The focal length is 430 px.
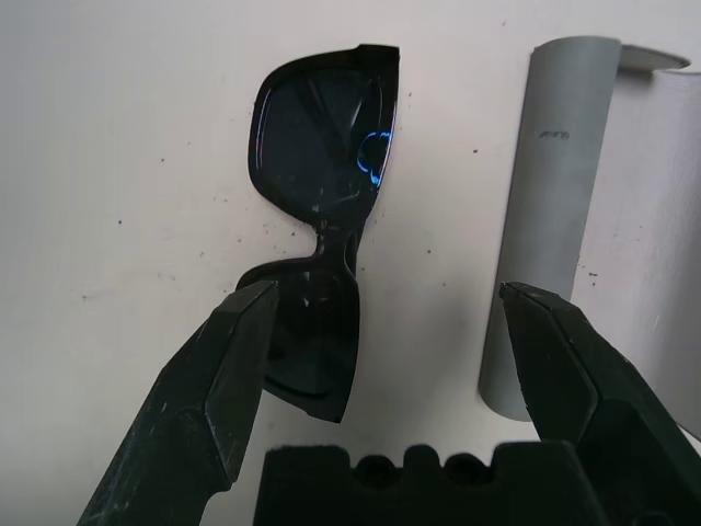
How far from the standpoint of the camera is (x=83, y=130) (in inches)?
5.74

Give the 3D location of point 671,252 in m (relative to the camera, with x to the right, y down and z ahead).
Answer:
(0.146, -0.005, 0.191)

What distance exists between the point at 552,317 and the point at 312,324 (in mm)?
84

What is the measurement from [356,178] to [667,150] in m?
0.134

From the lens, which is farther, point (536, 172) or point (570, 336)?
point (536, 172)

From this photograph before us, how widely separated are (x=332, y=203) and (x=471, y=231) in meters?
0.060

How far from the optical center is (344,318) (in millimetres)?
157

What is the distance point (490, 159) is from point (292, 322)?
0.100 m

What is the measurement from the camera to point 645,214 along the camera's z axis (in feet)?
0.603

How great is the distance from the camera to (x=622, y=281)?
190 millimetres

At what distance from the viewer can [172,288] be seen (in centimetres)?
16.3

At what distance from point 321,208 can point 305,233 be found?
15 mm

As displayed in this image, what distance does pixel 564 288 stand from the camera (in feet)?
0.528

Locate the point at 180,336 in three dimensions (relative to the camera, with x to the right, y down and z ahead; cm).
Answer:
(-6.5, 2.9, 16.8)

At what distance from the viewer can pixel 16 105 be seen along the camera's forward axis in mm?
141

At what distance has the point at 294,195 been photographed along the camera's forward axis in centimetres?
15.6

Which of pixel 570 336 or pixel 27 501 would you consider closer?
pixel 570 336

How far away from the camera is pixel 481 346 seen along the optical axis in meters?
0.189

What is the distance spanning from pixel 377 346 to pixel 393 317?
0.015 meters

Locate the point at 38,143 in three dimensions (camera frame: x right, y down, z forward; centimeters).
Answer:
(-10.5, -4.1, 14.5)
